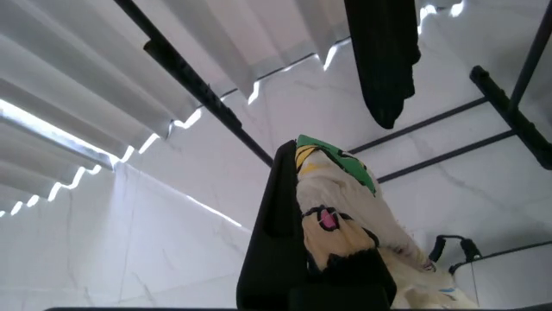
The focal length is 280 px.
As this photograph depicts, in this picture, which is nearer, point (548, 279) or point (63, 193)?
point (548, 279)

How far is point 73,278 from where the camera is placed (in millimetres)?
1334

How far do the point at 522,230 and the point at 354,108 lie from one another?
0.64 meters

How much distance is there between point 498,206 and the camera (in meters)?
0.76

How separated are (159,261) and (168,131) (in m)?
0.70

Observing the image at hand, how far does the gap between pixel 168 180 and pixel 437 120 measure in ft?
3.90

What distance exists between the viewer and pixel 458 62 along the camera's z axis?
101.0 cm

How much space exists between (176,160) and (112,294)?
65.1 centimetres

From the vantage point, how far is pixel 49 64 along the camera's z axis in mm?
1086

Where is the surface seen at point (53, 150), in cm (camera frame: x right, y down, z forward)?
(-118.5, -3.3, 147.8)

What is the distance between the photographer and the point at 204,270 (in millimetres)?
1060

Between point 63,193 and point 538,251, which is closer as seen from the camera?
point 538,251

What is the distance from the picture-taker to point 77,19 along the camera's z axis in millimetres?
1013

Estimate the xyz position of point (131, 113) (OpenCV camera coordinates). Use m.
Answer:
(-0.703, -0.213, 1.369)

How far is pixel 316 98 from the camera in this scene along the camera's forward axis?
1222 millimetres

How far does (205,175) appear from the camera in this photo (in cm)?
128.9

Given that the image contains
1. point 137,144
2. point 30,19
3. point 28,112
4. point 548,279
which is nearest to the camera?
point 548,279

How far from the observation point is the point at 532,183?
75.6 centimetres

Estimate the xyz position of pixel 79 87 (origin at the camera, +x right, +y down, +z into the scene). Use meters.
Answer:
(-0.861, -0.306, 1.222)

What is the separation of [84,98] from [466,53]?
1.61 meters

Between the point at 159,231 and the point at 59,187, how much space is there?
0.97m

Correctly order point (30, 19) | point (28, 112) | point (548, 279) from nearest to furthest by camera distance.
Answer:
1. point (548, 279)
2. point (30, 19)
3. point (28, 112)

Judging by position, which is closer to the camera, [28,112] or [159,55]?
[159,55]
